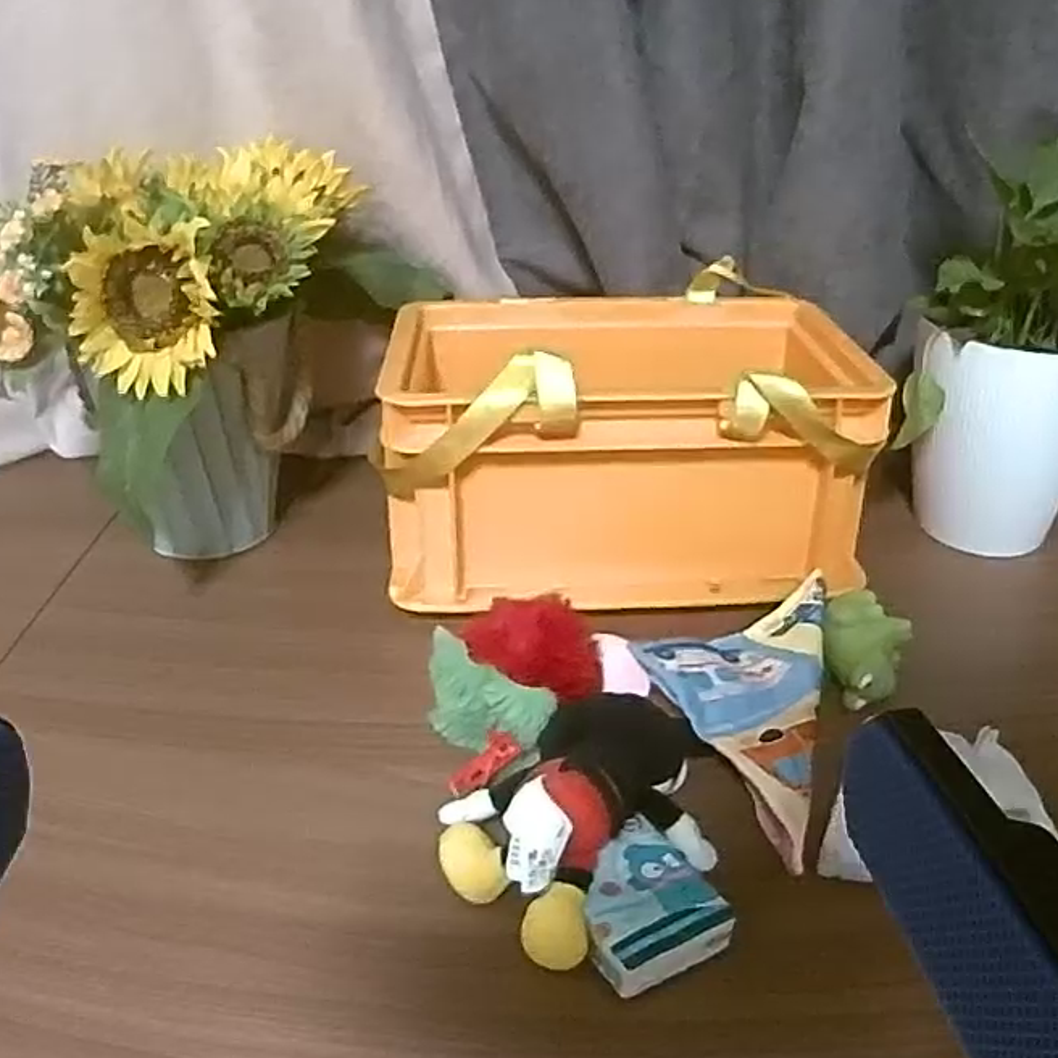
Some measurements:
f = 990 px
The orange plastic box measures 0.28m across.
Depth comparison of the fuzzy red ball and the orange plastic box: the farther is the orange plastic box.
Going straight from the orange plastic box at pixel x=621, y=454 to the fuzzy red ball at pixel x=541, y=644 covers 0.14m.
